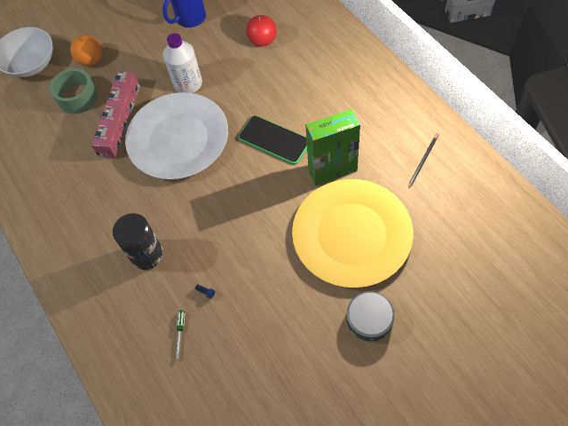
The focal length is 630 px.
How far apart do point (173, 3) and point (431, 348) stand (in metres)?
0.954

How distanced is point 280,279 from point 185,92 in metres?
0.488

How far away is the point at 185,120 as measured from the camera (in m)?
1.387

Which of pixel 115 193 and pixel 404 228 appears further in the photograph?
pixel 115 193

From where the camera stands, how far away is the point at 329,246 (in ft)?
4.018

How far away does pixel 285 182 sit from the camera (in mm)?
1302

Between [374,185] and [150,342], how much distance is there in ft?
1.738

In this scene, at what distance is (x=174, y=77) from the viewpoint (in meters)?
1.380

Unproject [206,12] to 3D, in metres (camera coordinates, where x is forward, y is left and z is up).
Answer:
(1.536, 0.189, 0.487)

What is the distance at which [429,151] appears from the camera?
4.279 feet

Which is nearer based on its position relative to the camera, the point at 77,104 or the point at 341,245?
the point at 341,245

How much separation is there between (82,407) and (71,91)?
3.021 feet

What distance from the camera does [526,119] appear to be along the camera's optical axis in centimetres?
205.9

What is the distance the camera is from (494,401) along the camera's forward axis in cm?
107.6

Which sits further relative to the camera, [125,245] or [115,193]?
[115,193]

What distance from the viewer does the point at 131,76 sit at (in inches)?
55.07

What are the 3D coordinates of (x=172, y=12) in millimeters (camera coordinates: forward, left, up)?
(1543, 272, 489)
